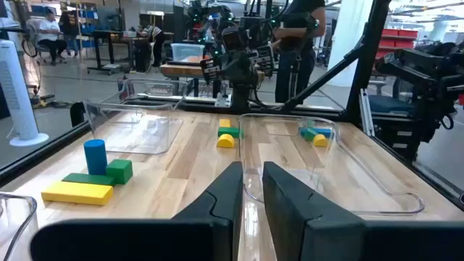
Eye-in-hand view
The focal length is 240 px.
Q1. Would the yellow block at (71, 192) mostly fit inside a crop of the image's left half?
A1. yes

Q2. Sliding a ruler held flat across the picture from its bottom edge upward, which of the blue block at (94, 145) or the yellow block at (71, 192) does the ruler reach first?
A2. the yellow block

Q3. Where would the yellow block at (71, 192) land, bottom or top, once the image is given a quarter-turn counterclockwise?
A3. bottom

